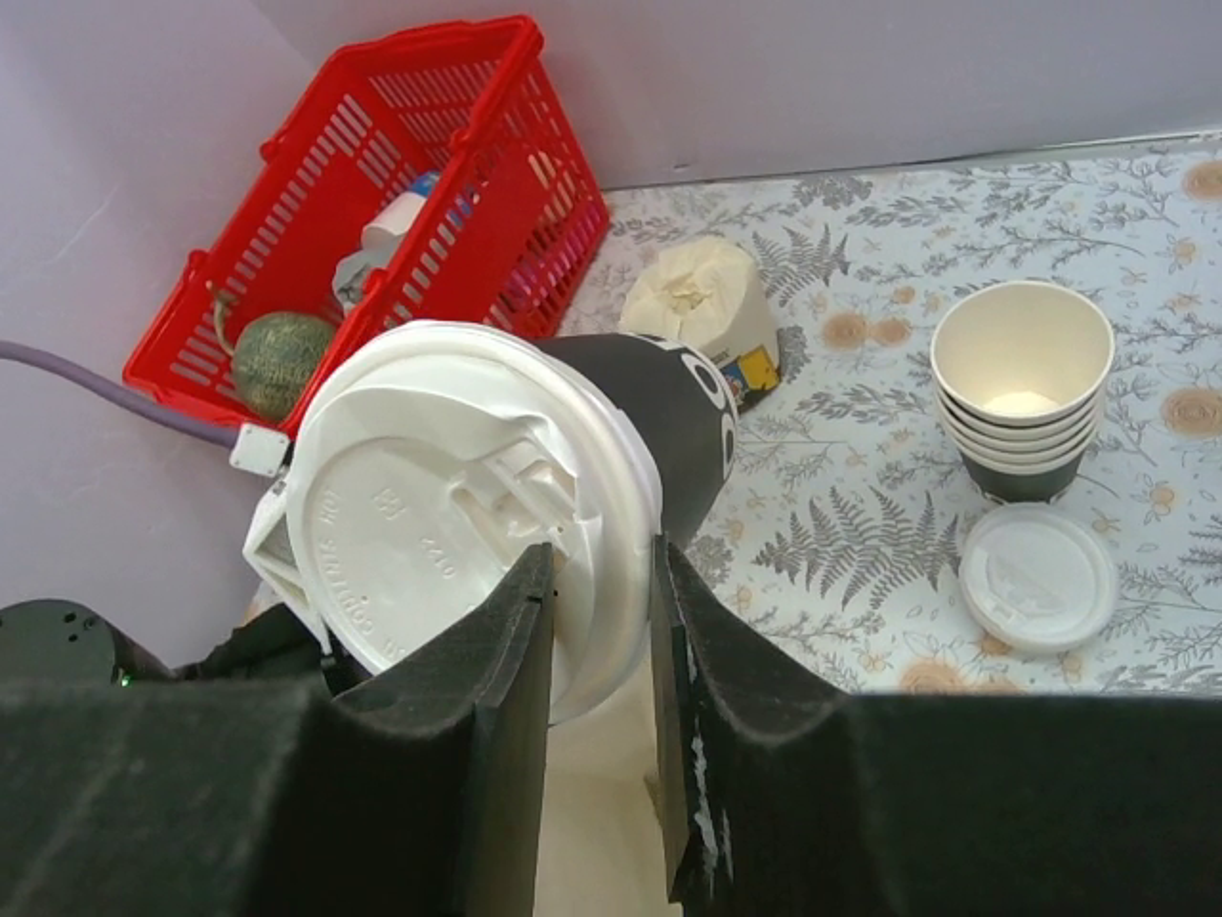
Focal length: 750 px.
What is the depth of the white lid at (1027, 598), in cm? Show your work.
Physical size ≈ 9.1 cm
Edge pixels: (1004, 641), (1070, 519)
Apparent size = √((1070 − 1004)² + (641 − 519)²) = 139 px
Depth = focal length × physical size ÷ apparent size = 750 × 9.1 ÷ 139 = 49.1 cm
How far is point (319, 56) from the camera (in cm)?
87.9
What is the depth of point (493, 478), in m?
0.145
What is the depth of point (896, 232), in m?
0.683
